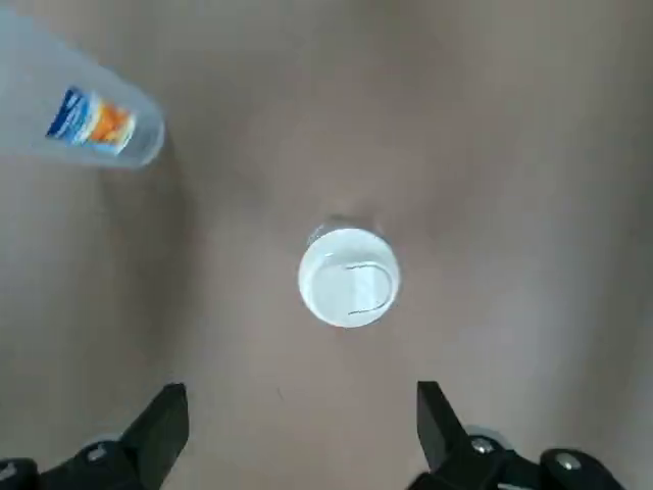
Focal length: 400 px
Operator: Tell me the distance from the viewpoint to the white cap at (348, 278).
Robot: Its depth is about 20.2 cm.
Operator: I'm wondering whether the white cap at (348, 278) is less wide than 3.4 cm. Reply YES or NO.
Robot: NO.
